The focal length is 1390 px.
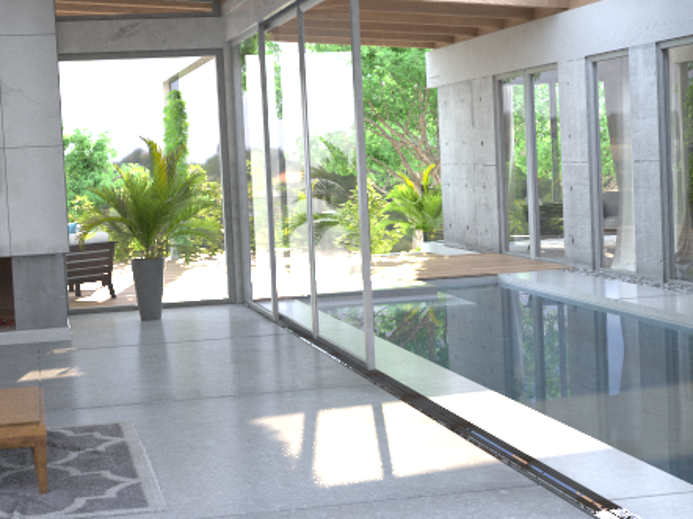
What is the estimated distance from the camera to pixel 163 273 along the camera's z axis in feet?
44.2

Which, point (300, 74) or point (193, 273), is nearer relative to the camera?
point (300, 74)

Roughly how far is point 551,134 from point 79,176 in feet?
20.5

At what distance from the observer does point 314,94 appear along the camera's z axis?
1092 cm

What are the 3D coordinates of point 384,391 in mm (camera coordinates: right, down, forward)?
(242, 836, 8855)

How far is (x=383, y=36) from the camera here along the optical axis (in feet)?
68.4

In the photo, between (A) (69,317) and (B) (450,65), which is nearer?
(A) (69,317)

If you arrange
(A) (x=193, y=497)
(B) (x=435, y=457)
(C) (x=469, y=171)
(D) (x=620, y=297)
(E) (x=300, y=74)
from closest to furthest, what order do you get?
(A) (x=193, y=497)
(B) (x=435, y=457)
(E) (x=300, y=74)
(D) (x=620, y=297)
(C) (x=469, y=171)

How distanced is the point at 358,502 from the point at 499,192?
13.6 metres

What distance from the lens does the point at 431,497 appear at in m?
6.09

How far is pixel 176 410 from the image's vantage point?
8.51 meters

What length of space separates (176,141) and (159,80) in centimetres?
66

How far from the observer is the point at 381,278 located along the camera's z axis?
16446mm

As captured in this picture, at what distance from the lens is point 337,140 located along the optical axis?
1021 centimetres

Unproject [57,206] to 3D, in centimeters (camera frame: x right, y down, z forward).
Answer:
(-254, -47, 1210)

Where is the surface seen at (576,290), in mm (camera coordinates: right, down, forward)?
(2327, 317, 14205)

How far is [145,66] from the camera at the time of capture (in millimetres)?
14313

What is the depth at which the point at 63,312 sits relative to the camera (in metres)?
12.3

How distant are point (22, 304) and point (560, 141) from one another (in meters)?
7.46

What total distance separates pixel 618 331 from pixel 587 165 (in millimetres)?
4978

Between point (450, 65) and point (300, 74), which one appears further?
point (450, 65)

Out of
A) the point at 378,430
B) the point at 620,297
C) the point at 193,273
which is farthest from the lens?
the point at 193,273

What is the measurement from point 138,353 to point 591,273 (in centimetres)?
661
